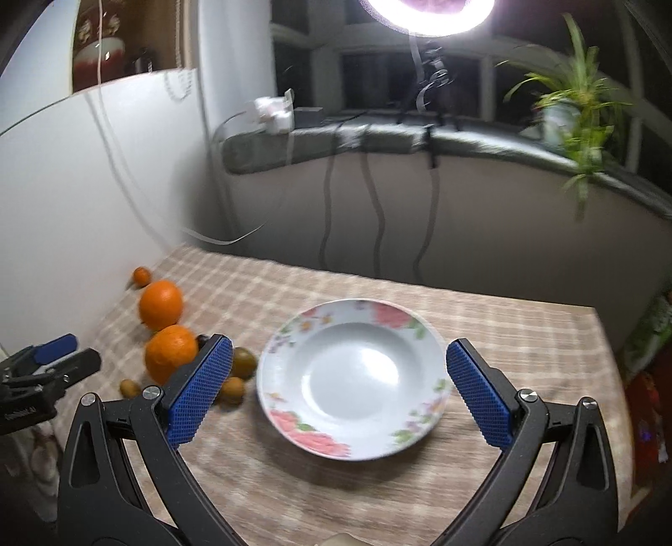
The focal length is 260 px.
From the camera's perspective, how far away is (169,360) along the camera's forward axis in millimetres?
209

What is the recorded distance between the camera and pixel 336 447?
0.550 ft

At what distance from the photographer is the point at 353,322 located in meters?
0.29

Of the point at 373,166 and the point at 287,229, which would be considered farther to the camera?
the point at 287,229

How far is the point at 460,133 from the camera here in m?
0.37

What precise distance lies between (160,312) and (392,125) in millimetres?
474

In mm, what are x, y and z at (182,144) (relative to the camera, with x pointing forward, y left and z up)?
(445, 339, 263)

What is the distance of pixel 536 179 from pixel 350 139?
0.32 m

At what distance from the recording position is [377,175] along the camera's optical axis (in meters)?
0.42

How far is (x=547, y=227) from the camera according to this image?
13.37 inches

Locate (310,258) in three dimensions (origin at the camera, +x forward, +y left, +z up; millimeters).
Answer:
(577, 61, 14)

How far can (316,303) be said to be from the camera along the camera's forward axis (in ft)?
1.13

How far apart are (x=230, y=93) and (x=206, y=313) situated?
1.781 feet

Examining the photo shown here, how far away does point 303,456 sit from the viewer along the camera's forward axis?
0.591ft

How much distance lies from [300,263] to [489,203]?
1.372 ft

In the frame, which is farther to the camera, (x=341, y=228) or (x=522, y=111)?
(x=522, y=111)

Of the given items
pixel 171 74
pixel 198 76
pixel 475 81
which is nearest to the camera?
pixel 171 74

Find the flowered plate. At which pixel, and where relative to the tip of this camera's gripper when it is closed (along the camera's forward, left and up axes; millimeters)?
(336, 445), offset (41, 3, -107)
